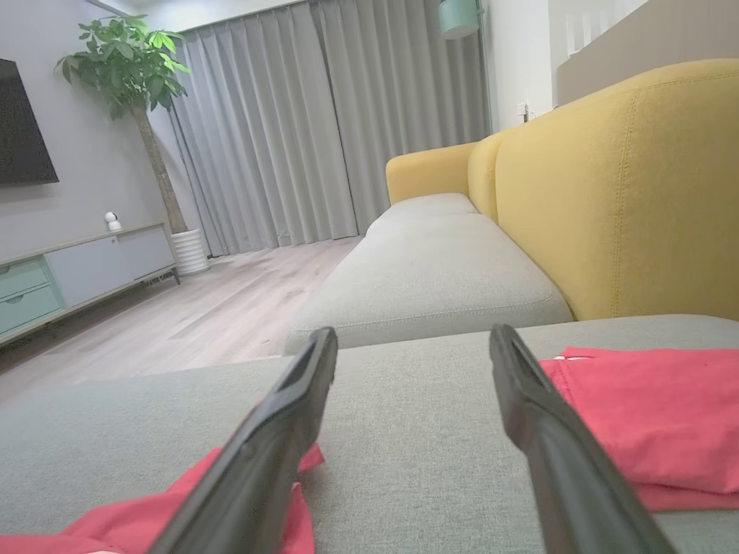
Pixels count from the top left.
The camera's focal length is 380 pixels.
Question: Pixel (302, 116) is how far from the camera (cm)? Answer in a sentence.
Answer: From where the picture was taken, pixel (302, 116) is about 387.2 centimeters away.

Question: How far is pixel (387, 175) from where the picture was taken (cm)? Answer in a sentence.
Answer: From the lens, pixel (387, 175) is about 305.4 centimeters away.

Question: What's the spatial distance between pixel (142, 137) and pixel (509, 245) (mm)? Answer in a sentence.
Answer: As the crow flies, pixel (142, 137) to pixel (509, 245) is 3636 millimeters.

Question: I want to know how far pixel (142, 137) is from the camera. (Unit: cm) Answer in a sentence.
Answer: From the lens, pixel (142, 137) is about 355.3 centimeters away.

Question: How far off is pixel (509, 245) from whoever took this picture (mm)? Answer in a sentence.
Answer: From where the picture was taken, pixel (509, 245) is about 1010 millimeters away.

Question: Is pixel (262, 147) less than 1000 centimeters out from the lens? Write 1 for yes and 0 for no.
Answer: 1

